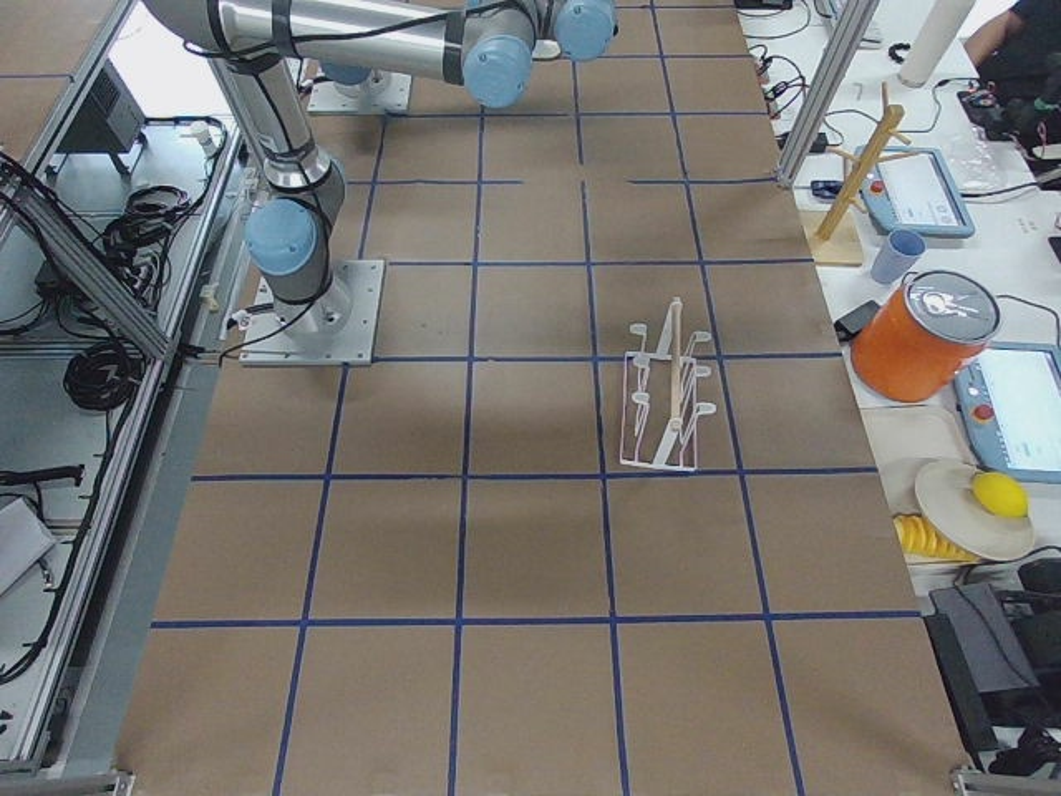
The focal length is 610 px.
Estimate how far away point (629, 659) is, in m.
0.914
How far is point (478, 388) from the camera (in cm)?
114.9
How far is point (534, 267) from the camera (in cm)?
129.5
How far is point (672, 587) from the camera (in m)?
0.966
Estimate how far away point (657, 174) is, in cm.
143.5
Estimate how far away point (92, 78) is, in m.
1.616
